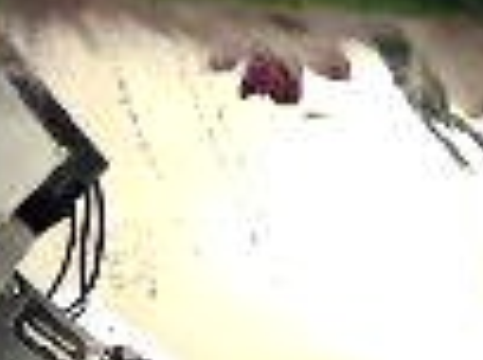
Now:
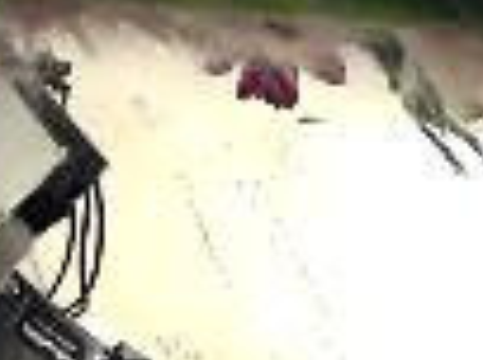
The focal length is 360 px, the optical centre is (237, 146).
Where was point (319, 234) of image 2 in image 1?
[266, 140]
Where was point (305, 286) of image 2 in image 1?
[245, 195]
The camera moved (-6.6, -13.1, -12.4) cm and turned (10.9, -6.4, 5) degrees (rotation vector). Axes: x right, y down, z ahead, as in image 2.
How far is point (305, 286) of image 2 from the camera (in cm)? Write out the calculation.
Match in image 1: (245, 195)
Lens distortion: too large to triangulate
Estimated depth ≈ 120.3 cm
